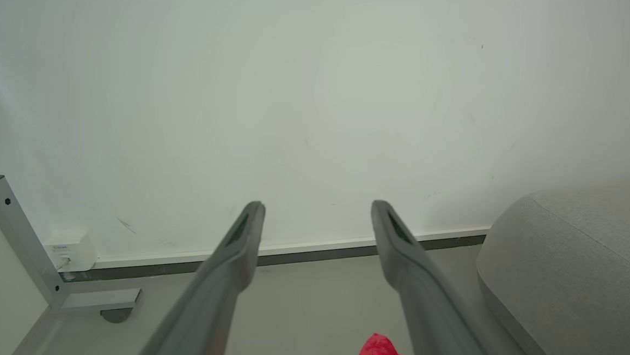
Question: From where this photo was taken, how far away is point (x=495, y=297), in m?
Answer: It's 0.578m away.

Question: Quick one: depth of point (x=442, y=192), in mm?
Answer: I'd estimate 777mm.

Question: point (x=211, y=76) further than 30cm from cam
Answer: yes

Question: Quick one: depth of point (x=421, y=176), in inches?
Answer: It's roughly 29.2in from the lens.

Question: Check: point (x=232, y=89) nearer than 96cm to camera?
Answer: yes

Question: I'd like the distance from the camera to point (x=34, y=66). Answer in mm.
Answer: Somewhere near 488mm.

